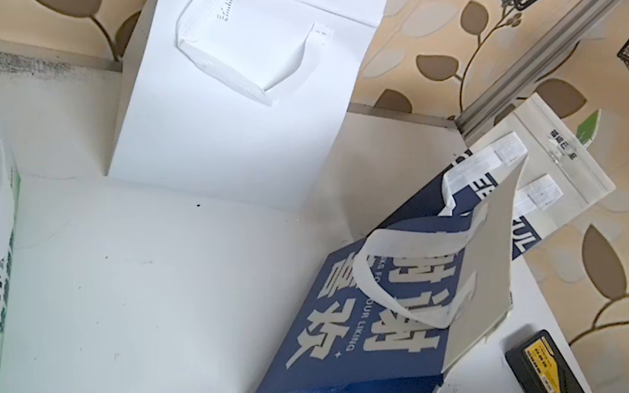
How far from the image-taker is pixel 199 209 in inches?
22.17

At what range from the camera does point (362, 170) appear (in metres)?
0.752

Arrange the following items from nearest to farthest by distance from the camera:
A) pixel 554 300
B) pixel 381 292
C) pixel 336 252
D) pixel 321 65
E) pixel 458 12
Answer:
pixel 381 292
pixel 321 65
pixel 336 252
pixel 458 12
pixel 554 300

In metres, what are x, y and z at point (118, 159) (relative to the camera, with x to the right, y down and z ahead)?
(-0.194, -0.036, 0.504)

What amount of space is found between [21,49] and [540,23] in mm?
773

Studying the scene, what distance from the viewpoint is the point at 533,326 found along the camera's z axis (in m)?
0.775

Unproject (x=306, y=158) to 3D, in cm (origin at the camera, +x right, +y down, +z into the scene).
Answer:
(-0.9, -4.3, 58.2)

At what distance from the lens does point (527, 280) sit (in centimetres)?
82.6

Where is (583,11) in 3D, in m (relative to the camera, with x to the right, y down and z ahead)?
(0.446, -0.288, 0.818)

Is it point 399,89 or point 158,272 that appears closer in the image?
point 158,272

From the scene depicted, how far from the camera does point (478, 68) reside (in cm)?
89.4

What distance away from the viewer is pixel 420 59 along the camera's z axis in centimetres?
81.6

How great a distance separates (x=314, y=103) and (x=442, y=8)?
31.5 cm

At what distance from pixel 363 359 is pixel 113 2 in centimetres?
43.9

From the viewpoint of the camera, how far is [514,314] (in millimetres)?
768

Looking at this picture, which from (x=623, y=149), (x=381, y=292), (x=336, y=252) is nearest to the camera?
(x=381, y=292)

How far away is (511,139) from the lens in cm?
55.6

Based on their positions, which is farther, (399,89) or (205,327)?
(399,89)

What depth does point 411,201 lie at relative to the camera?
2.013ft

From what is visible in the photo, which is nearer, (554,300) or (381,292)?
(381,292)

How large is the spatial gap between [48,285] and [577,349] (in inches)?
31.47

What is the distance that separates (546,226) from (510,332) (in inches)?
9.46

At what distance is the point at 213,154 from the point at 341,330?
0.701 feet
